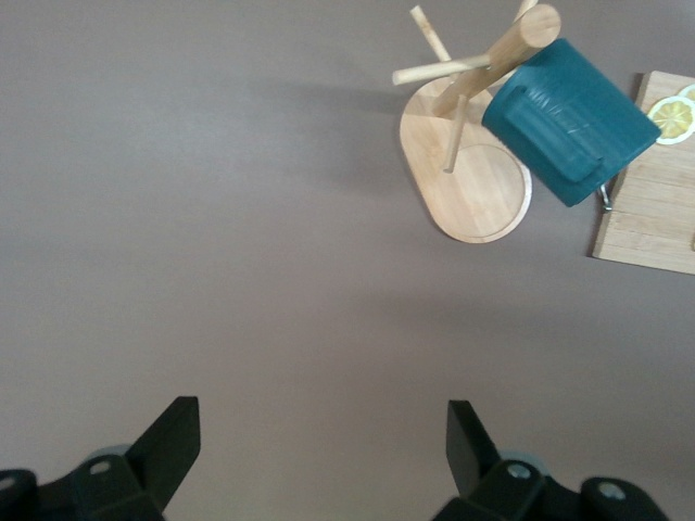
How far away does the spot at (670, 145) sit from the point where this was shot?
53.2 centimeters

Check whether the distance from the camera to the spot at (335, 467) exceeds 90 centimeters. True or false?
False

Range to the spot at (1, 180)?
54.7 centimeters

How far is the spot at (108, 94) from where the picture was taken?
52.8 centimeters

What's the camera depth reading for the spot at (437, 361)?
60.1 centimeters

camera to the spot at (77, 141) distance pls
53.9 centimeters

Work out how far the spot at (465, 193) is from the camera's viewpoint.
54.8 centimeters

